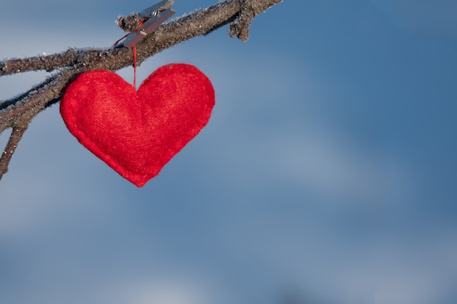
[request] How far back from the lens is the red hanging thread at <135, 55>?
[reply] 40.2 centimeters
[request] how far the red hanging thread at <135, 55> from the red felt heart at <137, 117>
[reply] 3.4 centimeters
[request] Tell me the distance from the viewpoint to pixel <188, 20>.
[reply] 41.1 centimeters
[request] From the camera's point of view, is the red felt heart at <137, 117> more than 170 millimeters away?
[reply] yes
